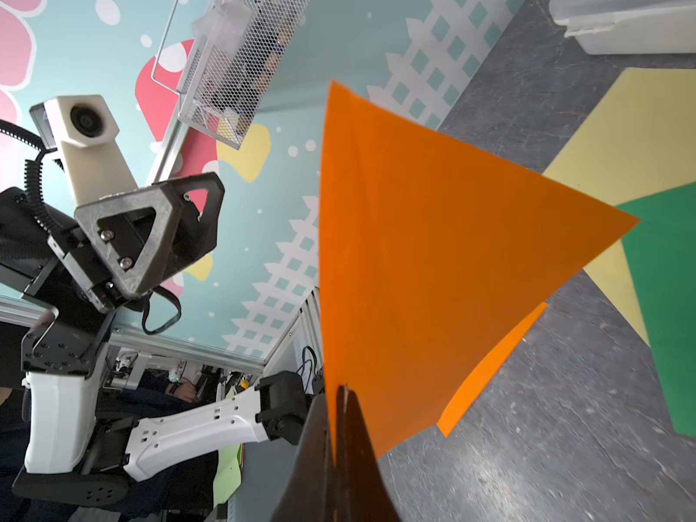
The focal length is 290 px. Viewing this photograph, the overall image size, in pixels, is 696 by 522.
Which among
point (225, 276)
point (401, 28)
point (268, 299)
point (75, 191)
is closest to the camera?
point (75, 191)

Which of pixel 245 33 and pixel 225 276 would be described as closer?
pixel 245 33

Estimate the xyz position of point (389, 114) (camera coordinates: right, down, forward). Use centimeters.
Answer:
(0.9, -2.9, 6.2)

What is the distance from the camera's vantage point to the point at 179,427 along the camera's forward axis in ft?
1.38

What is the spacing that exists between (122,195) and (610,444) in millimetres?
420

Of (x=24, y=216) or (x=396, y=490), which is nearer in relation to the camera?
(x=24, y=216)

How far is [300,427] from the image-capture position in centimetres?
43.6

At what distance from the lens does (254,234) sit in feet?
2.10

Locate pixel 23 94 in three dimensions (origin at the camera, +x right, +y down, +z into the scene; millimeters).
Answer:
(-507, -241, 416)

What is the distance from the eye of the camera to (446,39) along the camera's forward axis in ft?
1.84

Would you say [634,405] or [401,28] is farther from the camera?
[401,28]

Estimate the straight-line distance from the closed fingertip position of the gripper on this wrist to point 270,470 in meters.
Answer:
0.69

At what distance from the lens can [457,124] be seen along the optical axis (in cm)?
55.0

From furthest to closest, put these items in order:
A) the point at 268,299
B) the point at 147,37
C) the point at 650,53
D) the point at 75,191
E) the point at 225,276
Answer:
the point at 268,299
the point at 225,276
the point at 147,37
the point at 650,53
the point at 75,191

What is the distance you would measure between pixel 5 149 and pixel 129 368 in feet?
1.88

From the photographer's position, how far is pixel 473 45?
58.0cm

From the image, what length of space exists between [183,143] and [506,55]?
588mm

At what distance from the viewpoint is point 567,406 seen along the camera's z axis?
0.968ft

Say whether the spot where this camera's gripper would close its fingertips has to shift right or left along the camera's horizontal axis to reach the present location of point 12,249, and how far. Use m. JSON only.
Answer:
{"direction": "left", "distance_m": 0.272}

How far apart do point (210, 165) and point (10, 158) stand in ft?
1.03

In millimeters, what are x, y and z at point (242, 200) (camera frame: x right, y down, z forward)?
(-224, -118, 596)

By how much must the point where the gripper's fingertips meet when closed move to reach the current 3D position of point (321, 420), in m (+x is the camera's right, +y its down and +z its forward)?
(-0.002, -0.005, -0.012)

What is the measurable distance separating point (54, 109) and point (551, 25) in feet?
2.06

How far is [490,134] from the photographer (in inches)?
18.83

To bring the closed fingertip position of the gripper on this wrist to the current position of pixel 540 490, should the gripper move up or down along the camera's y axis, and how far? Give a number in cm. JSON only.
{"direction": "down", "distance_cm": 15.1}

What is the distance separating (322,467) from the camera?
7.1cm

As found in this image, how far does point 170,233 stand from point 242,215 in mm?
445
